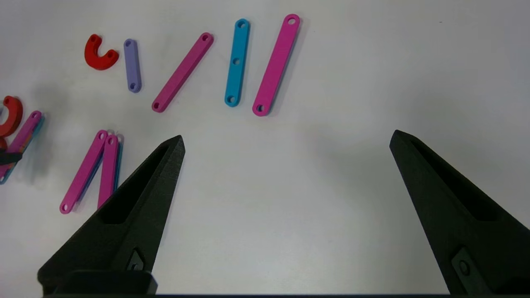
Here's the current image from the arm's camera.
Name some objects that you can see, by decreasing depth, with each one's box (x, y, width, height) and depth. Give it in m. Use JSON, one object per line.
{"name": "red curved plastic piece", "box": [0, 96, 23, 41], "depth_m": 0.447}
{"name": "red curved plastic piece", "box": [84, 34, 35, 36], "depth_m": 0.418}
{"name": "magenta plastic strip", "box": [0, 111, 42, 70], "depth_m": 0.403}
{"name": "blue plastic strip", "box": [124, 38, 18, 55], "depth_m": 0.395}
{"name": "magenta plastic strip", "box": [59, 130, 49, 84], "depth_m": 0.376}
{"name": "magenta plastic strip", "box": [98, 135, 21, 74], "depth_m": 0.367}
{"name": "magenta plastic strip", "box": [152, 32, 62, 81], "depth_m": 0.359}
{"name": "blue plastic strip", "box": [224, 19, 26, 88], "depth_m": 0.337}
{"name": "magenta plastic strip", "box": [253, 14, 47, 102], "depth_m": 0.315}

